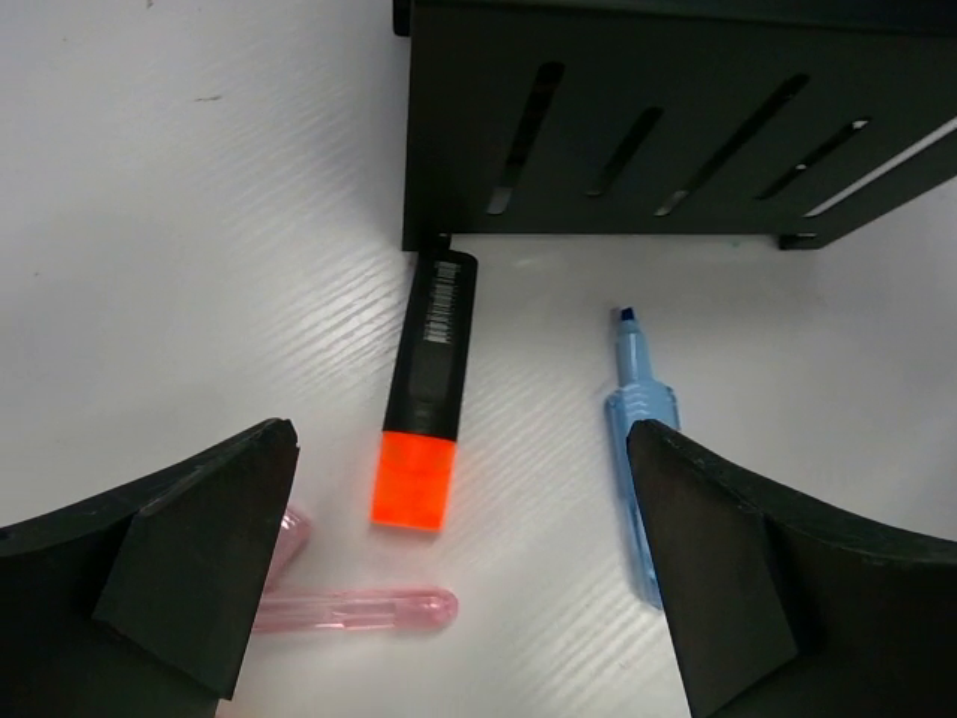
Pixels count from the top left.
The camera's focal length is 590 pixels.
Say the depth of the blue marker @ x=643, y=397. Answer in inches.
It's roughly 9.0 inches from the lens.

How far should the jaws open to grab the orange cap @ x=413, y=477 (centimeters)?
2.5 centimeters or so.

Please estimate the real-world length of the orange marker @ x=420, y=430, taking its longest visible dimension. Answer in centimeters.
Roughly 10.3 centimeters at its longest.

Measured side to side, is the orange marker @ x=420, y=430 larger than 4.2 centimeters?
No.

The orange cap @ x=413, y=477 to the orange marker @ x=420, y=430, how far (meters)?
0.017 meters

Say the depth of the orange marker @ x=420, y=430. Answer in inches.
8.1 inches or so.

